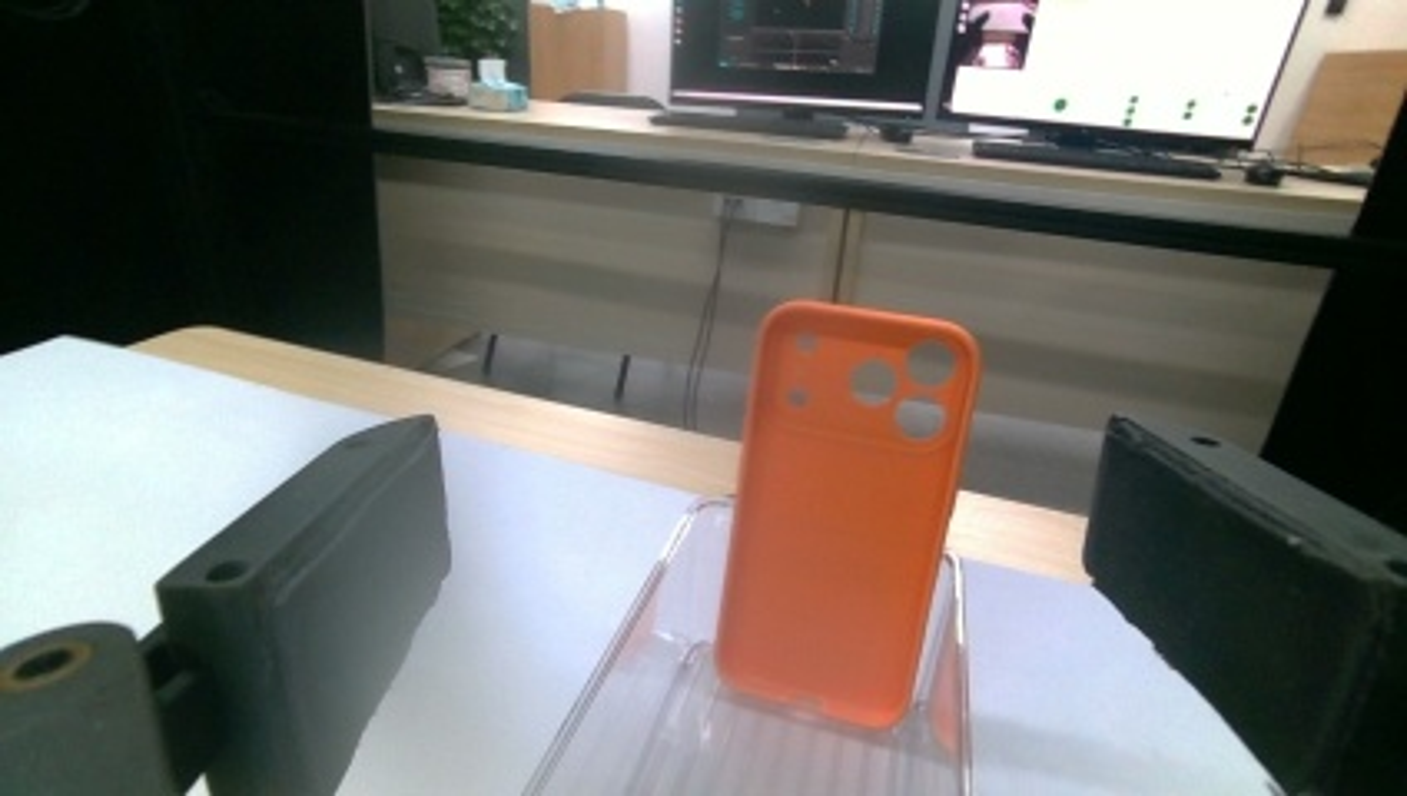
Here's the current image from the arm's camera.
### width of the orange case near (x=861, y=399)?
7.4 cm

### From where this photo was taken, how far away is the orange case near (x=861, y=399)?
25.0 cm

